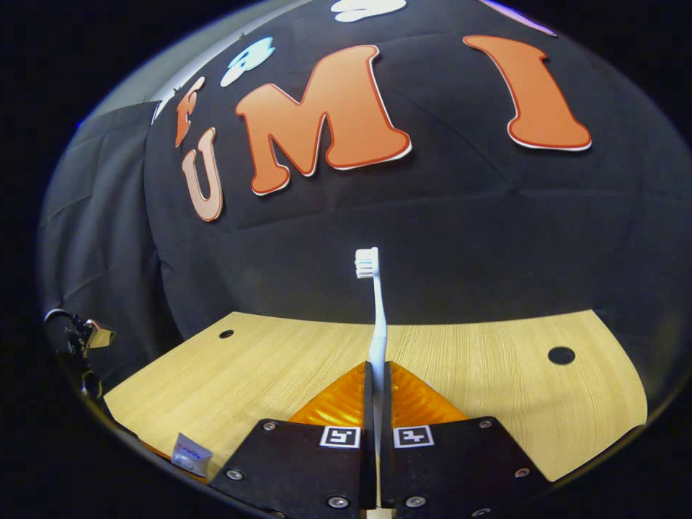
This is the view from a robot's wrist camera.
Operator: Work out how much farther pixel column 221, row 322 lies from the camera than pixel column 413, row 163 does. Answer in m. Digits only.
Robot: 0.415
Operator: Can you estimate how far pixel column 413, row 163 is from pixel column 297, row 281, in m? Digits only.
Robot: 0.401
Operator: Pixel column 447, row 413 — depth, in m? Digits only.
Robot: 0.073
